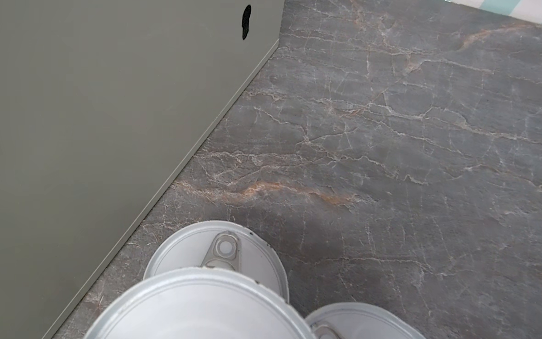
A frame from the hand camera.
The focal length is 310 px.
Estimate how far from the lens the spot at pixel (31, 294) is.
About 14.1 cm from the camera.
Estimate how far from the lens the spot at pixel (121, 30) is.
About 13.8 cm from the camera.
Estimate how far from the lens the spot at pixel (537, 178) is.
About 28.7 cm from the camera.
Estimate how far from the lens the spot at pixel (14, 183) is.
About 11.1 cm from the camera.
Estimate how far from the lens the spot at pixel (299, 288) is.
About 21.6 cm from the camera.
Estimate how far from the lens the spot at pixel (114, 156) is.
About 16.6 cm from the camera.
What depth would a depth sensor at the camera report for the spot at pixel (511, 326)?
22.4 cm.
